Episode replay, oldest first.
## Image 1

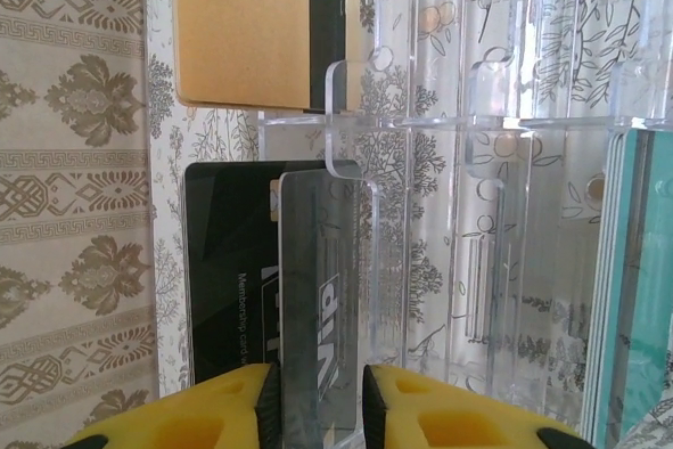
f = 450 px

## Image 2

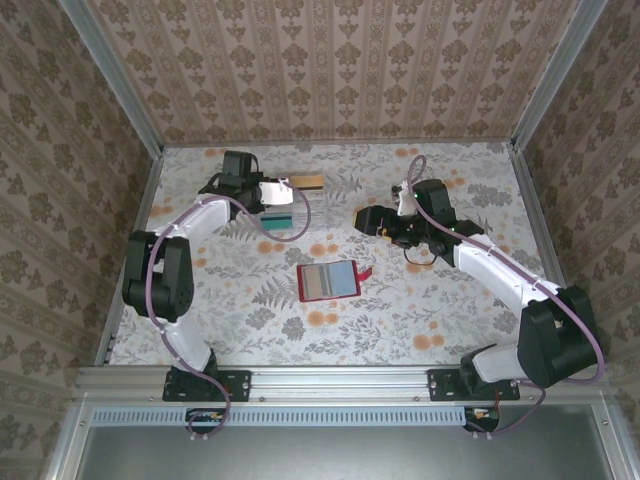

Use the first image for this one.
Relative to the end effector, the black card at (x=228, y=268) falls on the left.
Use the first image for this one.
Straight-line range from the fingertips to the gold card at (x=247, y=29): 84 millimeters.
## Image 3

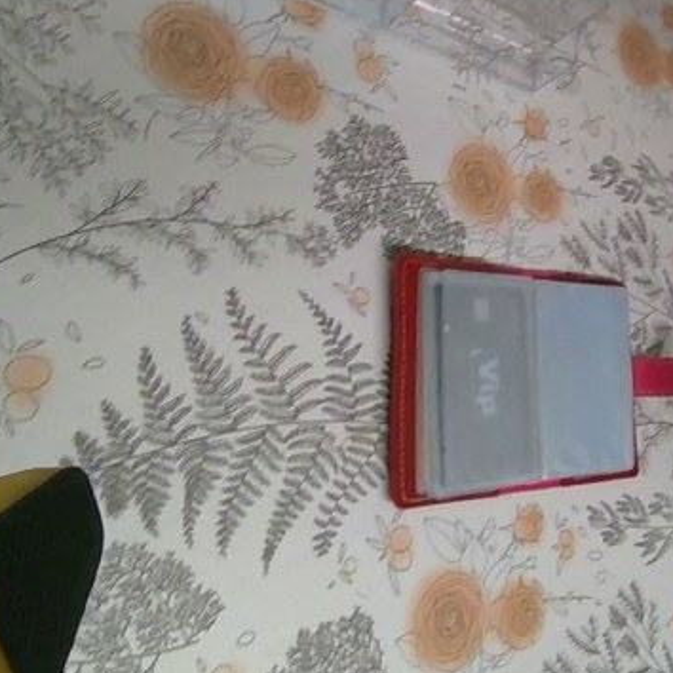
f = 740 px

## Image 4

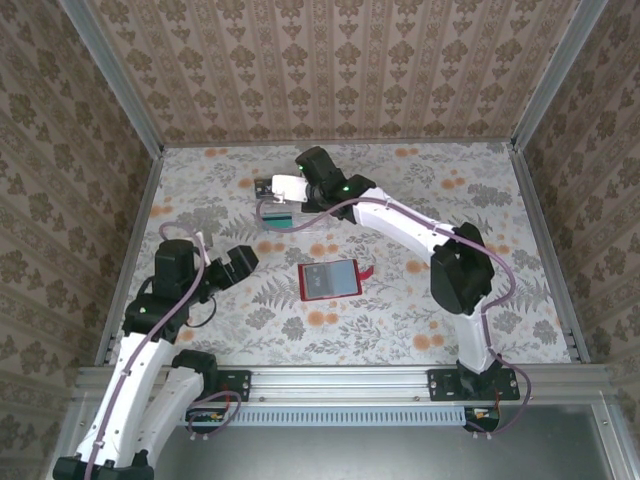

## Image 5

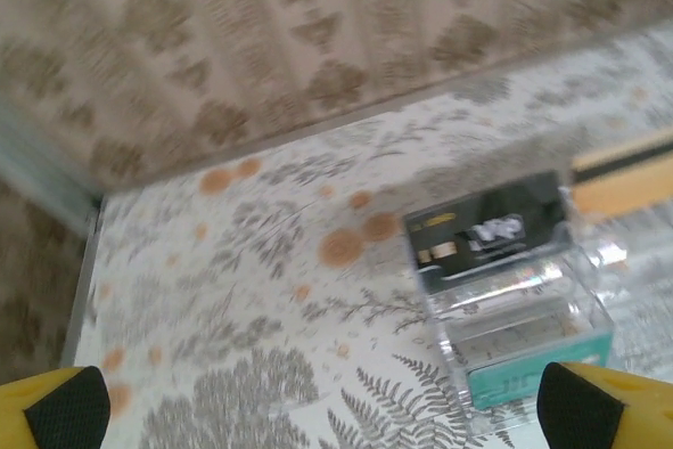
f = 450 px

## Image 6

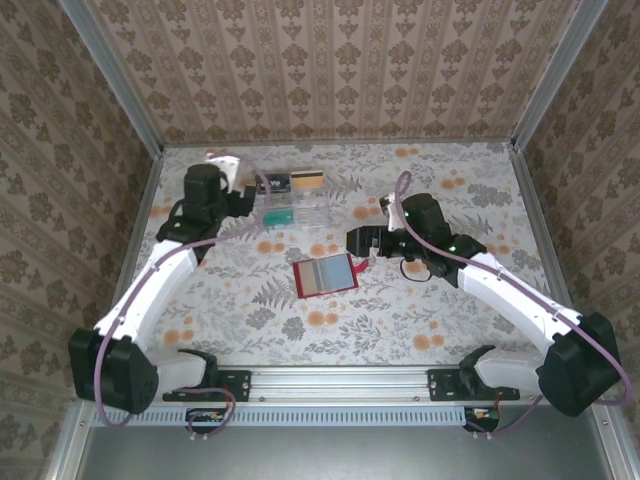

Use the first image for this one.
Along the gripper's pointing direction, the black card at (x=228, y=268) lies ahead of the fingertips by 27 millimeters.
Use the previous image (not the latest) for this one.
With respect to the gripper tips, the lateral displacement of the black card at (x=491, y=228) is 105 millimeters right.
